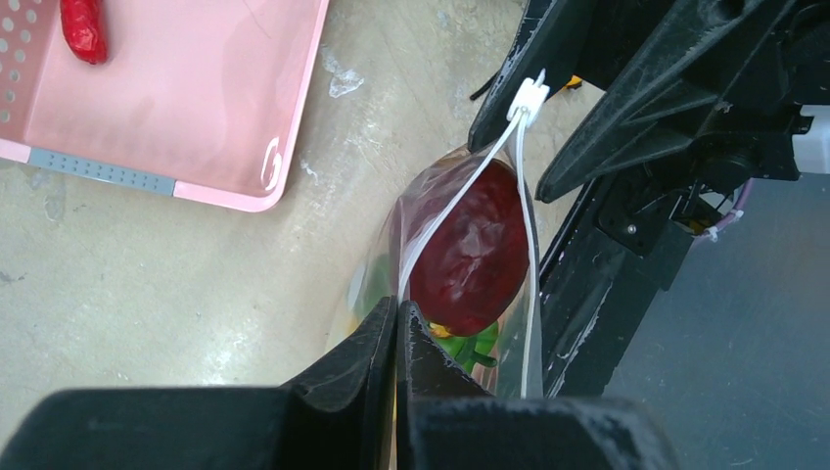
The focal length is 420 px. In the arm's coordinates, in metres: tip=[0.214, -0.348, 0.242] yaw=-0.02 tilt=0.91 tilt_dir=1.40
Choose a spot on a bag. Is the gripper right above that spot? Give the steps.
Bag: at (453, 254)
Where the gripper would land: (359, 277)
Offset right in the picture: about 0.020 m
Offset up in the picture: about 0.018 m
Picture right, in the arm's axes = (cos(yaw), sin(yaw)) = (cos(-0.02), sin(-0.02)) = (1.000, -0.020)
Picture up, in the arm's axes = (-sin(yaw), cos(yaw)) = (0.020, 1.000)
Move = offset right * picture right + offset up * picture up = 0.020 * (1.000, -0.020) + 0.018 * (0.020, 1.000) = (0.020, 0.018) m
Target = tip + move = (0.214, -0.348) + (0.020, 0.018) = (0.234, -0.330) m
Length of the move = sqrt(0.020^2 + 0.018^2) = 0.027 m
Lined up (within 0.02 m)? 0.027 >= 0.02, so no
